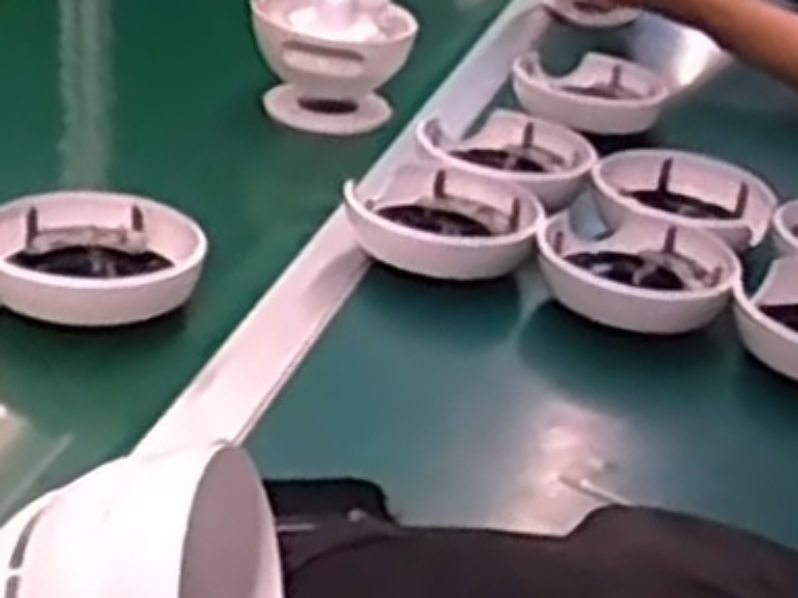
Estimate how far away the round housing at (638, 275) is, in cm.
90.7
